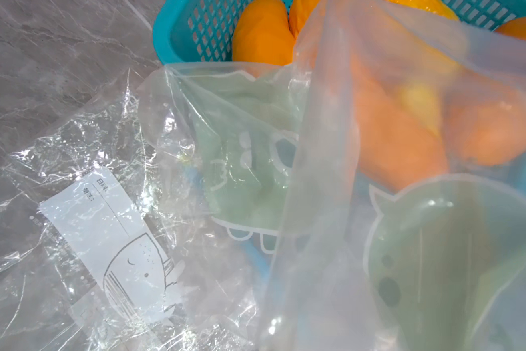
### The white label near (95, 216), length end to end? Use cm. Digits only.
16.6

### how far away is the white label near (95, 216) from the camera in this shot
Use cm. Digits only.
28.4

